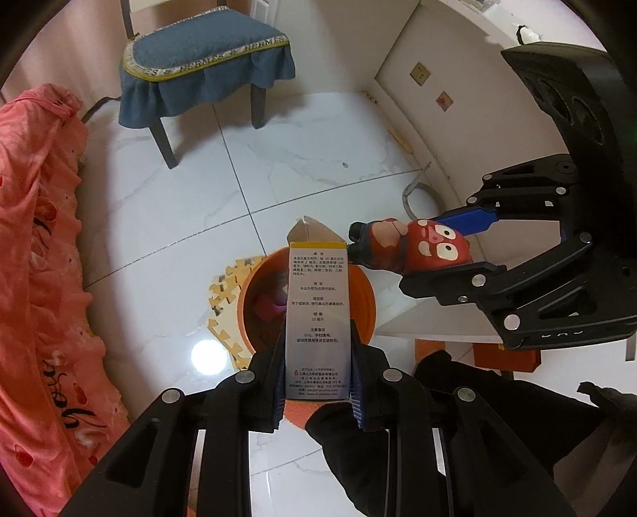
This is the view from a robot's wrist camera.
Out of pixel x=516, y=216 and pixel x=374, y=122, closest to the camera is pixel x=516, y=216.
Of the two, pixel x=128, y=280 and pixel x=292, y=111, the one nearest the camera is pixel x=128, y=280.
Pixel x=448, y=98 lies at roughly 58.6 cm from the camera.
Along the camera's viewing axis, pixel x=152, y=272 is 58.8 cm out.
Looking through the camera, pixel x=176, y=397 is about 6.0 cm away.
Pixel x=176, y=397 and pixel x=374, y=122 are 109.2 cm apart.
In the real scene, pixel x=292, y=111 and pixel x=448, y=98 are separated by 58.1 cm, point to point.
